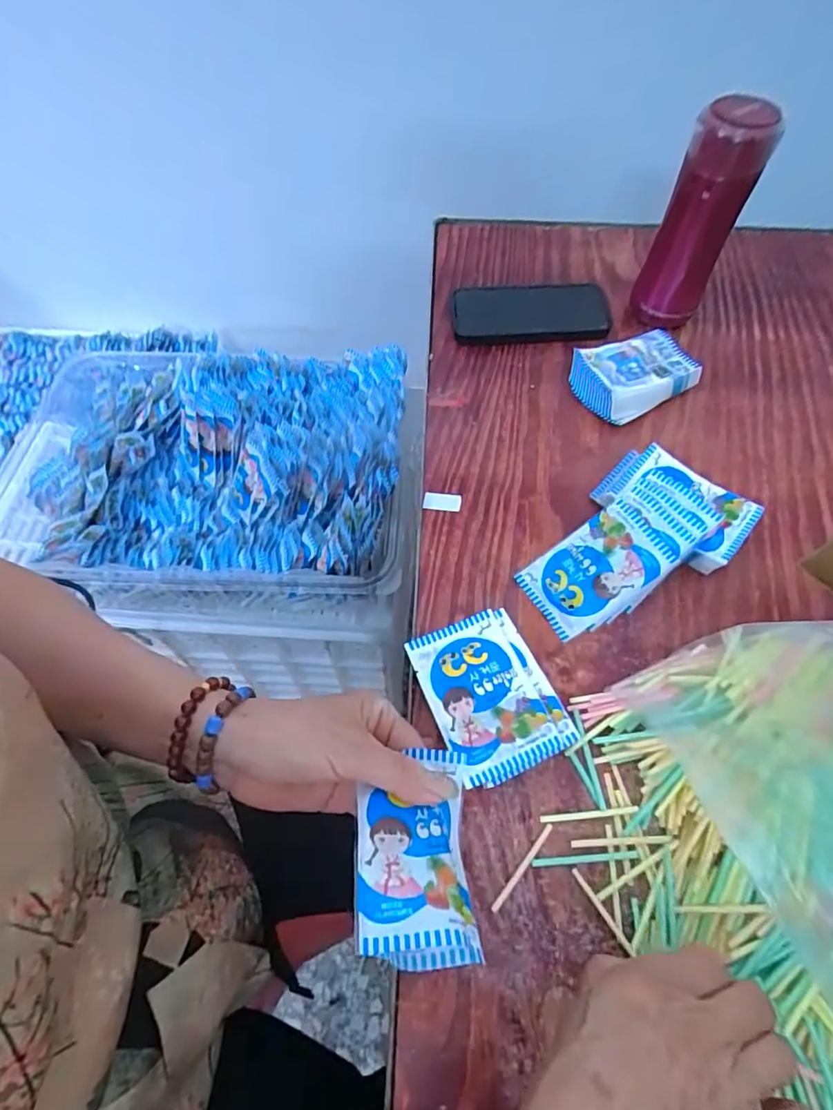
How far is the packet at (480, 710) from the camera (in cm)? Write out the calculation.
Edges: (455, 622), (524, 772)
Physical span ≈ 11.3 cm
Apparent span = √((524 − 455)² + (772 − 622)²) = 165 px
Focal length ≈ 540 px
Depth = focal length × physical span ÷ apparent span = 540 × 11.3 ÷ 165 = 37.0 cm
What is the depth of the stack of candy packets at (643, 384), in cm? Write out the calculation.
Edges: (572, 393), (699, 363)
Physical span ≈ 12.9 cm
Apparent span = √((699 − 572)² + (393 − 363)²) = 130 px
Depth = focal length × physical span ÷ apparent span = 540 × 12.9 ÷ 130 = 53.6 cm
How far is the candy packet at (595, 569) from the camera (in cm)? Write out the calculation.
Edges: (551, 628), (651, 553)
Physical span ≈ 9.6 cm
Apparent span = √((651 − 551)² + (628 − 553)²) = 125 px
Depth = focal length × physical span ÷ apparent span = 540 × 9.6 ÷ 125 = 41.5 cm
